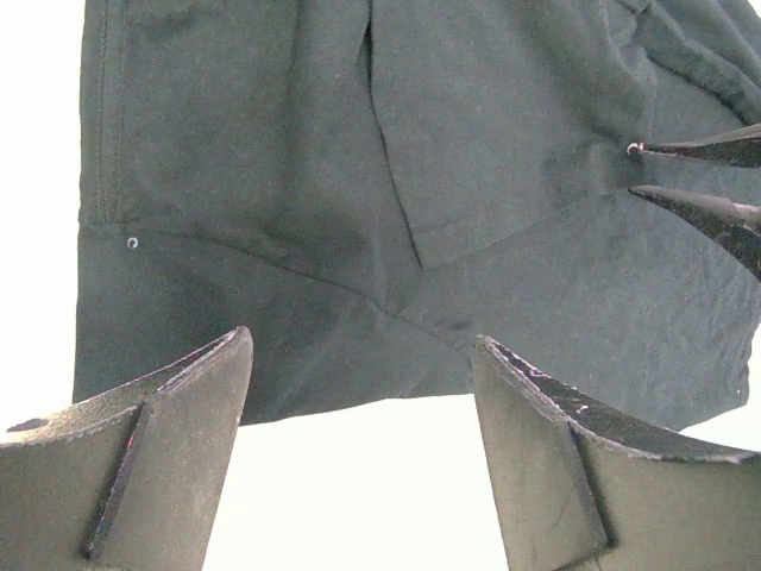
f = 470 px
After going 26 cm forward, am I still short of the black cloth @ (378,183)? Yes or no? No
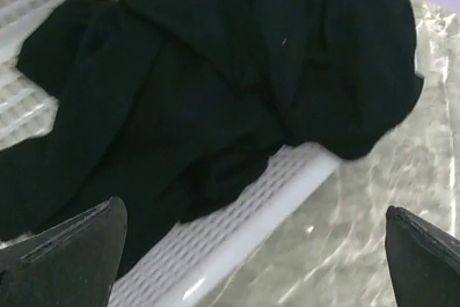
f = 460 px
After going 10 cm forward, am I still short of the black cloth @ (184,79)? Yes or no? Yes
